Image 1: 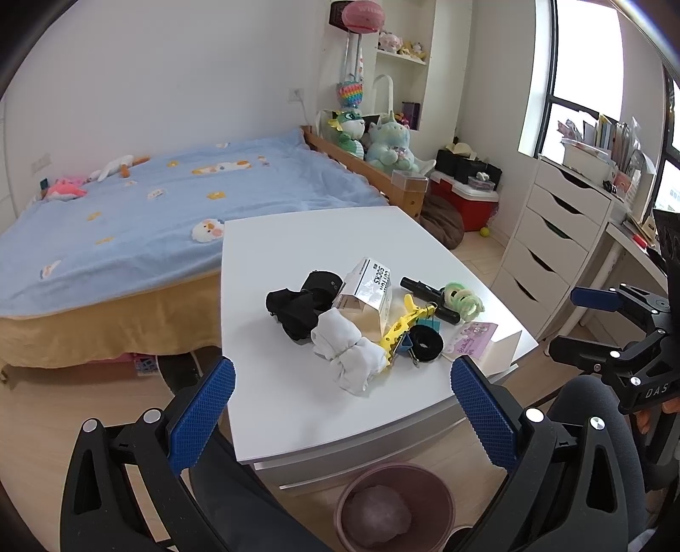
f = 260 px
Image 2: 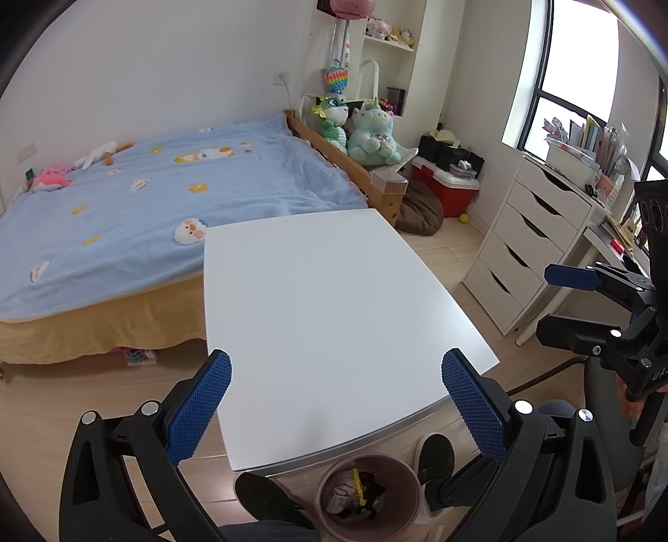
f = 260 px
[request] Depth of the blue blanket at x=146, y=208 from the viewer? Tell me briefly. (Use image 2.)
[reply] Somewhere near 0.576 metres.
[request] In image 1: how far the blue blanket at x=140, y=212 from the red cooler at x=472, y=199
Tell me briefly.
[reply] Approximately 1.652 metres.
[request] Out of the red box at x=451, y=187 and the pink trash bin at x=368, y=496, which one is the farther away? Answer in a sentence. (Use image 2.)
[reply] The red box lies farther out.
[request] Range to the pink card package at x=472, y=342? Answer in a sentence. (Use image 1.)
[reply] It's roughly 0.235 metres from the lens.
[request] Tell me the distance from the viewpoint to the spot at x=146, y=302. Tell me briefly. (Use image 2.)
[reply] Roughly 0.456 metres from the viewpoint.
